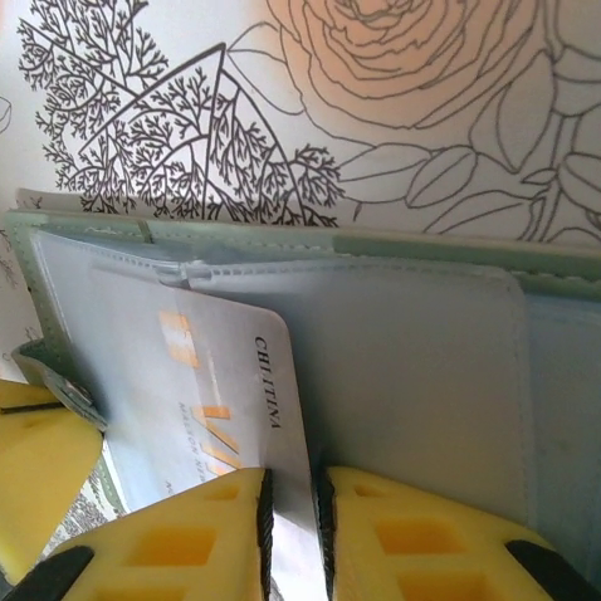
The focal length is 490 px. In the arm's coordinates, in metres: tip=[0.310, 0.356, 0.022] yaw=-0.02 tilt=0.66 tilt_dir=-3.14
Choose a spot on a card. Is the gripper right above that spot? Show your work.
Card: at (218, 376)
Spot straight below the gripper: (296, 488)
Gap right in the image ≈ -0.017 m
Gap up in the image ≈ 0.020 m
Image right, in the arm's axes = (cos(yaw), sin(yaw)) = (cos(-0.02), sin(-0.02)) = (1.000, -0.020)
Image up, in the arm's axes = (-sin(yaw), cos(yaw)) = (0.020, 1.000)
Move = gap right × image right + gap up × image up = -0.017 × (1.000, -0.020) + 0.020 × (0.020, 1.000) = (-0.017, 0.020) m
Target = tip + move = (0.310, 0.356) + (-0.017, 0.020) = (0.293, 0.376) m
Length of the move = √((-0.017)² + 0.020²) = 0.026 m
Lined up (within 0.02 m)? 0.026 ≥ 0.02, so no
